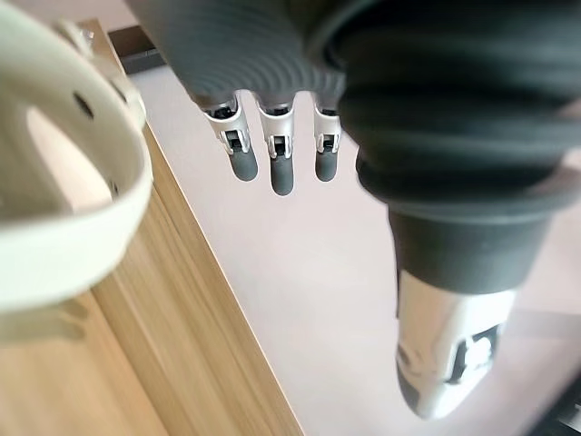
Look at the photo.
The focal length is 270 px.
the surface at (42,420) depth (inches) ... 3.7
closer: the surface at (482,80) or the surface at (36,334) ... surface at (482,80)
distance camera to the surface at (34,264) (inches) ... 3.4
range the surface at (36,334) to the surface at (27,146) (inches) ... 3.9
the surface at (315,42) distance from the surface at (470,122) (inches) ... 1.3
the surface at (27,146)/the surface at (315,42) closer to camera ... surface at (315,42)
